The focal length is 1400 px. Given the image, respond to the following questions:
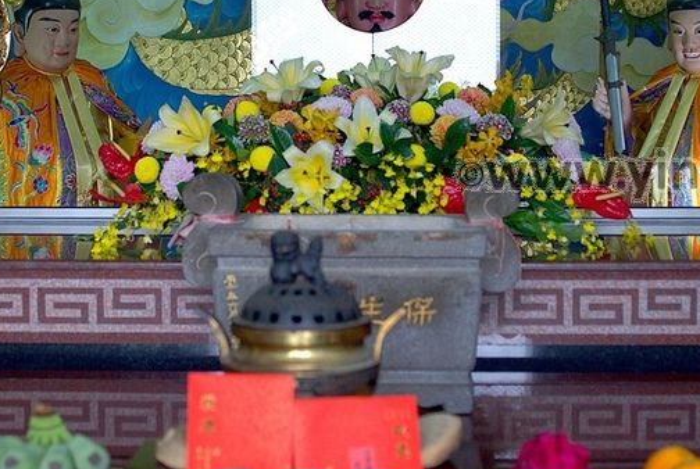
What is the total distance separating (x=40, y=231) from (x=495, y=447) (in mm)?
2921

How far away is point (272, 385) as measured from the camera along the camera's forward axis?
173 cm

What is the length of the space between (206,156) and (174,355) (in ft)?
1.55

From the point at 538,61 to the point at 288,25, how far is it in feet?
3.04

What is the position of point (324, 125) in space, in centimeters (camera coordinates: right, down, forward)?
(-6, -25, 318)

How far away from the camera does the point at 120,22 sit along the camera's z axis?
16.9ft

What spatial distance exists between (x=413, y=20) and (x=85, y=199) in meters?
1.37

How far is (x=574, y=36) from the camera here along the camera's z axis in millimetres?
5096

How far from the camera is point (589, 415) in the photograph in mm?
2769

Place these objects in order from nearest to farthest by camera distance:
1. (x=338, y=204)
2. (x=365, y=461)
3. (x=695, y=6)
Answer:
1. (x=365, y=461)
2. (x=338, y=204)
3. (x=695, y=6)

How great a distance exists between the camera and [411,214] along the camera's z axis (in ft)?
9.92

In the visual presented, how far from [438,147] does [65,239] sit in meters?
1.91

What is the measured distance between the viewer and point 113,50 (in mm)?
5156

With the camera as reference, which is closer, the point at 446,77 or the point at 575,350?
the point at 575,350

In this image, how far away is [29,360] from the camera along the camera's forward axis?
3.29 metres

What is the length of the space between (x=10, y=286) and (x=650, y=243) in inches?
77.5

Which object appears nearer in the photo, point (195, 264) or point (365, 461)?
point (365, 461)

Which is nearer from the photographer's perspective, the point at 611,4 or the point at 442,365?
the point at 442,365

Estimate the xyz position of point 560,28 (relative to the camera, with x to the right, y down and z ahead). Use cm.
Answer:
(77, -75, 509)

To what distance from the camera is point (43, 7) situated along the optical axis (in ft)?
16.7

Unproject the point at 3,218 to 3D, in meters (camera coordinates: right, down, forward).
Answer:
(-1.24, -0.06, 5.02)

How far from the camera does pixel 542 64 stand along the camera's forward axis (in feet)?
16.8

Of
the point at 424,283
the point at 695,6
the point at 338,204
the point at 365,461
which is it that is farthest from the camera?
the point at 695,6
